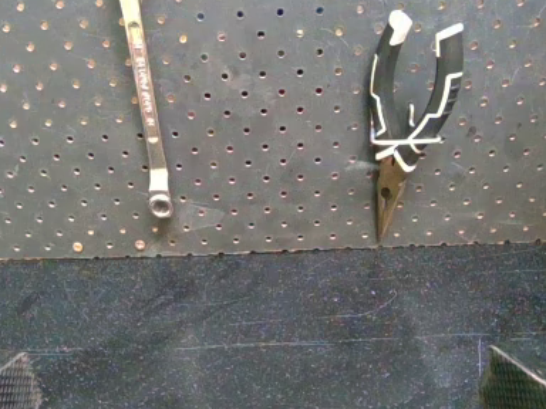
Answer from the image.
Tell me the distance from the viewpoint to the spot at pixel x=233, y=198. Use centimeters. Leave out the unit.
35.6
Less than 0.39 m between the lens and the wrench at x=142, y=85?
Yes
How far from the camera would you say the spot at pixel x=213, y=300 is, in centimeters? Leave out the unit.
33.1
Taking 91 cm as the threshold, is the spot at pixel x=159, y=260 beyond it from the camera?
No
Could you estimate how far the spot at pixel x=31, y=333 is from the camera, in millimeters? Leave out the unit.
305
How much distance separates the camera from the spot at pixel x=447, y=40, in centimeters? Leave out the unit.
27.4
